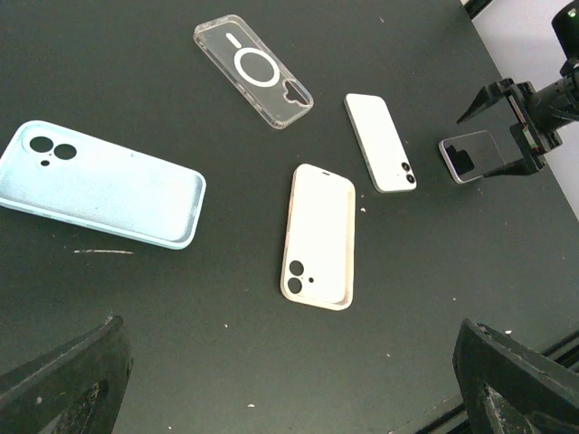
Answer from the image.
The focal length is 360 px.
> left or right for the beige case at (318, 238)
right
> Relative to where the hand is now, is the white phone at (380, 142) left or right?
right
> Along the line the hand is pointing, how far ahead of the fingertips does the beige case at (318, 238) lie?
~25.5 cm
> Approach-axis distance from fingertips to the white phone at (380, 142), please.
~39.6 cm
> can u tell if the blue case at (99, 183) is left or right of gripper
left
> Along the gripper's axis, how far is the blue case at (99, 183) ahead of the jaws?
~20.3 cm
